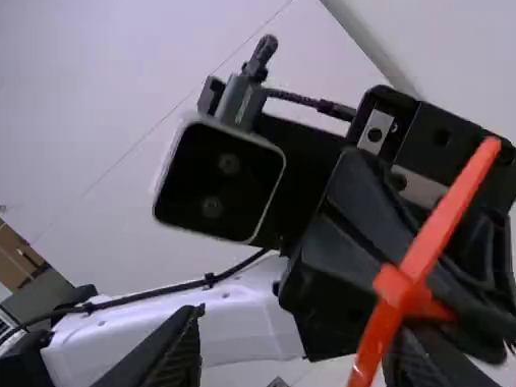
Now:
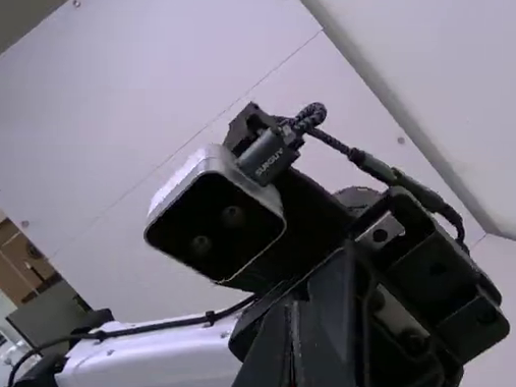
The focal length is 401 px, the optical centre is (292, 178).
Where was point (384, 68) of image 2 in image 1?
[374, 25]
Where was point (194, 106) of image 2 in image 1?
[174, 74]
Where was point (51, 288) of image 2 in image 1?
[44, 274]
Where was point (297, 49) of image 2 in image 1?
[281, 8]
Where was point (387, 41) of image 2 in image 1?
out of view
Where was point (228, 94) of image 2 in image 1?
[209, 59]
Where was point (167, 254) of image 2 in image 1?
moved
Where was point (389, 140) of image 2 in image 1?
hidden
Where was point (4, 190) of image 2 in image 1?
out of view
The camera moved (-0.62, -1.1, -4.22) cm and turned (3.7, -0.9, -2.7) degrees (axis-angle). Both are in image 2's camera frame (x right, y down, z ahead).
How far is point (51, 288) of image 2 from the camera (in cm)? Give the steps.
Same point in image 1: (44, 274)
Lens distortion: small
Without the rotation = (44, 274) rotated by (-3.7, 0.9, 2.7) degrees = (44, 289)
Parallax in x = 44 - 51 = -7 px, too small to triangulate
Depth ≈ 164.3 cm
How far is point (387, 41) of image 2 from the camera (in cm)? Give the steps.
Same point in image 1: out of view, so can't triangulate
Depth ≈ 78.9 cm
